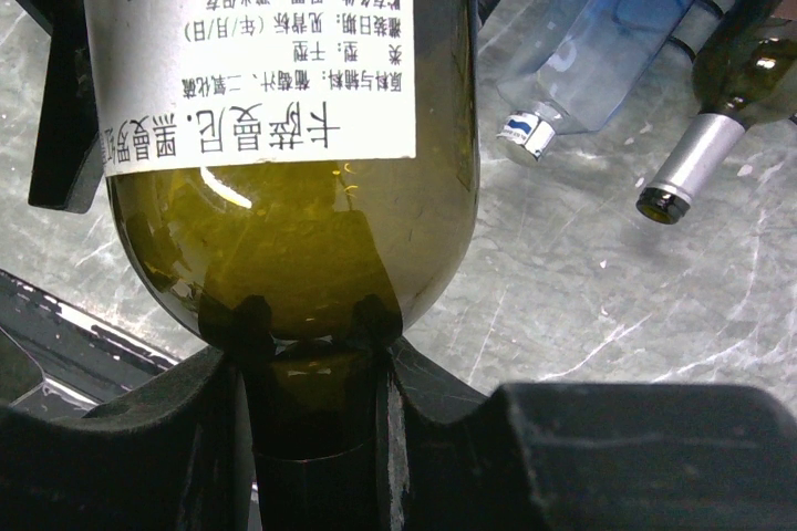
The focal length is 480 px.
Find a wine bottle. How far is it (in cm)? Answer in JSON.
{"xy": [293, 199], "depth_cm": 8.2}
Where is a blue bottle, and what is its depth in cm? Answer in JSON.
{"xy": [583, 58], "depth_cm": 29.0}
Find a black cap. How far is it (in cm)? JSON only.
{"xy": [661, 205], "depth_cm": 30.4}
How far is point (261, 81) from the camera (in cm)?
7.8
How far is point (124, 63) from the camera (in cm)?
8.3
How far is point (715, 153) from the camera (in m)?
0.299
